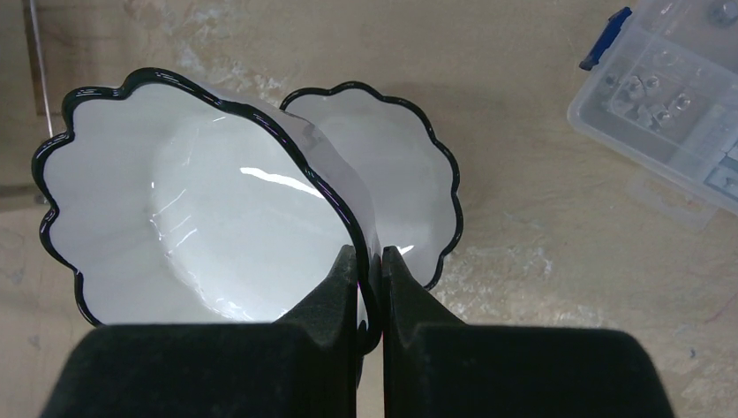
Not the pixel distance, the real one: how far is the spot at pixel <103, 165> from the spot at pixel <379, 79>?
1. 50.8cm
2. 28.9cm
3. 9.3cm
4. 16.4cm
4
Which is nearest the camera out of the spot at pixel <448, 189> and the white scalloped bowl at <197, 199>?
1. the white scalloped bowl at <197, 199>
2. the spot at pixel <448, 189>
1
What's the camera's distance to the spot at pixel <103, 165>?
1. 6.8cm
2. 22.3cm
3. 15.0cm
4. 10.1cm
3
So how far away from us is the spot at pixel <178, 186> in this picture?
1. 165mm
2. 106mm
1
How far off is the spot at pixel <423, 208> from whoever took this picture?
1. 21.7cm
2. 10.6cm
1
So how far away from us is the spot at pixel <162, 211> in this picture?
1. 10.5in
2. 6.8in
2
